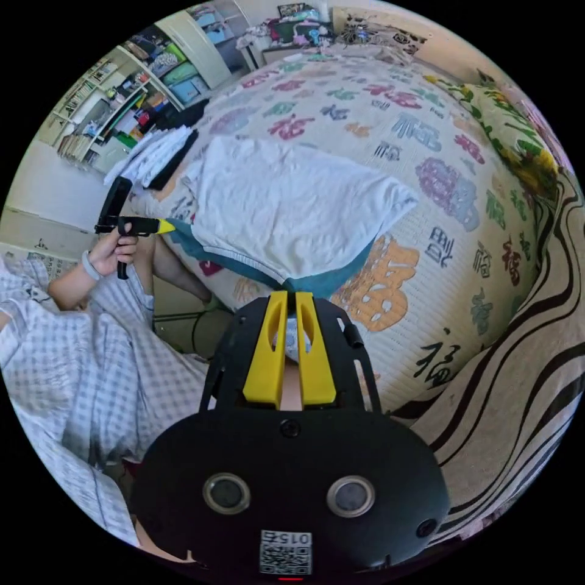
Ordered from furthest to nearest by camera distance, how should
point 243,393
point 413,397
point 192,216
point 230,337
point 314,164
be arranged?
point 192,216, point 314,164, point 413,397, point 230,337, point 243,393

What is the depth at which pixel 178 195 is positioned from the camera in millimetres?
340

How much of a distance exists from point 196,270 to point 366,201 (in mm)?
358

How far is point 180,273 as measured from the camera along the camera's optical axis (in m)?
0.465

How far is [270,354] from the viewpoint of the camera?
7.4 centimetres

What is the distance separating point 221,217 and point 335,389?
34.6 centimetres

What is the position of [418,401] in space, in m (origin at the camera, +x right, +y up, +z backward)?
(0.204, -0.171, -0.202)

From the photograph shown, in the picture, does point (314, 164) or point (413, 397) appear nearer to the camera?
point (413, 397)

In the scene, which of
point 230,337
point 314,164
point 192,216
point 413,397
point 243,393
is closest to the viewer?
point 243,393

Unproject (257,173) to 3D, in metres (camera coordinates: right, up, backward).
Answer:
(-0.074, 0.247, -0.287)

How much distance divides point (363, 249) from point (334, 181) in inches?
5.26

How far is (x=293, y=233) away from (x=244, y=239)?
0.294 ft

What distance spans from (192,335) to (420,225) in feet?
3.469

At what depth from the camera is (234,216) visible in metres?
0.293

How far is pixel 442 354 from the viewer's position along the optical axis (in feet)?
0.683

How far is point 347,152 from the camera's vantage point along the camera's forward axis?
248 mm

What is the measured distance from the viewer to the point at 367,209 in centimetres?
24.2

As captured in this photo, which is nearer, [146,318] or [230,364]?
[230,364]

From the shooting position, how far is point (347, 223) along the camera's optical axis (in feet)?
0.815

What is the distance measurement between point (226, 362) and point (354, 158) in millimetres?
368

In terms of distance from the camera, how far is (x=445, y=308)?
0.212m

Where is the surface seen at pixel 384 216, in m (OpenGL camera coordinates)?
(0.146, 0.131, -0.237)
